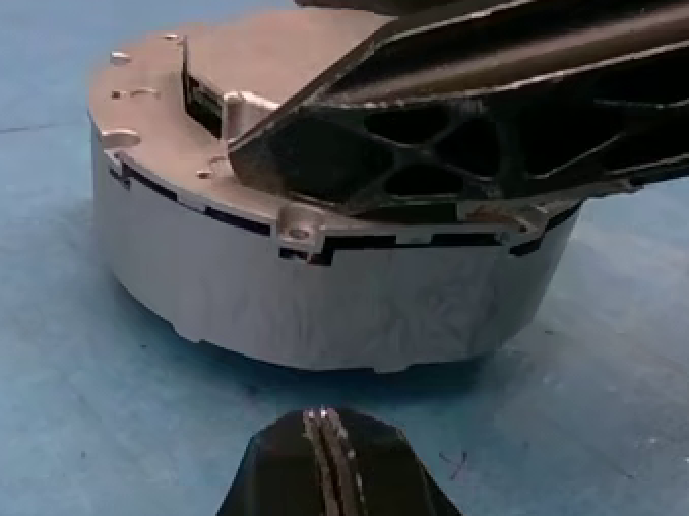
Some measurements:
Operator: Which is more close to camera, point [557, 100] or the motor housing at [307, 273]? Return JSON.
Robot: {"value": "point [557, 100]"}
Operator: Which is more close to camera, point [631, 281] or point [468, 102]? Return JSON.
Robot: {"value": "point [468, 102]"}
Operator: Which is more close to camera, point [5, 145] or point [338, 324]? Return JSON.
Robot: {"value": "point [338, 324]"}
